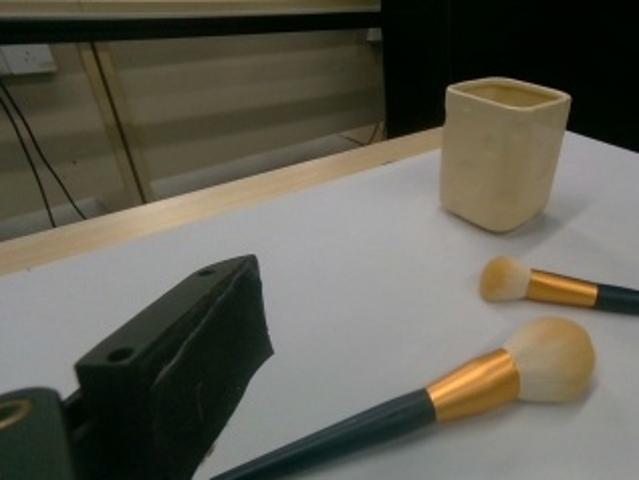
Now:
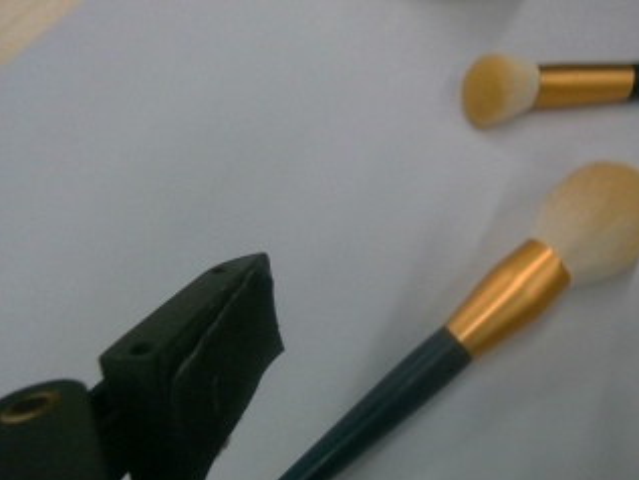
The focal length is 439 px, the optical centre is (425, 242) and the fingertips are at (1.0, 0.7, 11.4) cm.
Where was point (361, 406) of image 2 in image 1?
[343, 422]
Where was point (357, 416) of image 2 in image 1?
[337, 427]
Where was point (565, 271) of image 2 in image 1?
[516, 370]
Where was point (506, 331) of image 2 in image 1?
[467, 409]
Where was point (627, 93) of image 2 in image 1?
[593, 301]
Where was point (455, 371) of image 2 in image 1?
[420, 422]
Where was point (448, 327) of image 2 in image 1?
[426, 388]
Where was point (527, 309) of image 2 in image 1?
[484, 392]
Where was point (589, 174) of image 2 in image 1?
[544, 318]
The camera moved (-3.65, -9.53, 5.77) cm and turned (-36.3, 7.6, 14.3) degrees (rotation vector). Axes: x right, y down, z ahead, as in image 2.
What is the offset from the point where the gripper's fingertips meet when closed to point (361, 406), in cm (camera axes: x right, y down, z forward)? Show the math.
In image 1: (343, 422)
Lens distortion: small
With the camera's turn undone = (343, 422) rotated by (36.3, -7.6, -14.3) degrees = (298, 158)
Disparity in y = 158 − 406 = -248 px
Pixels from centre = 158 − 242 = -84 px
Depth = (focal length × move down − pixels from centre × move ahead) ÷ disparity = (439 × (-9.53) − (-84) × 5.77) ÷ (-248) = (-4183.67 − (-484.68)) ÷ (-248) = -3698.99 ÷ (-248) = 14.9 cm
Right of the camera = (x − centre x) × depth ÷ focal length = (361 − 425) × 14.9 ÷ 439 = -2.2 cm
Down from the camera = (y − centre y) × depth ÷ focal length = (406 − 242) × 14.9 ÷ 439 = 5.6 cm
From the fingertips = (right, down, depth) − fingertips = (-2.2, 5.6, 14.9) − (1.0, 0.7, 11.4) = (-3.2, 4.9, 3.5) cm
Would closing now pinch that exact spot? no
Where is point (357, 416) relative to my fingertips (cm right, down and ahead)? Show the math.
In image 1: (337, 427)
Lens distortion: small
With the camera's turn undone = (337, 427) rotated by (36.3, -7.6, -14.3) degrees = (294, 164)
Disparity in y = 164 − 416 = -252 px
Pixels from centre = 164 − 242 = -78 px
Depth = (focal length × move down − pixels from centre × move ahead) ÷ disparity = (439 × (-9.53) − (-78) × 5.77) ÷ (-252) = (-4183.67 − (-450.06)) ÷ (-252) = -3733.61 ÷ (-252) = 14.8 cm
Right of the camera = (x − centre x) × depth ÷ focal length = (357 − 425) × 14.8 ÷ 439 = -2.3 cm
Down from the camera = (y − centre y) × depth ÷ focal length = (416 − 242) × 14.8 ÷ 439 = 5.9 cm
From the fingertips = (right, down, depth) − fingertips = (-2.3, 5.9, 14.8) − (1.0, 0.7, 11.4) = (-3.3, 5.2, 3.4) cm
Would closing now pinch that exact spot? no
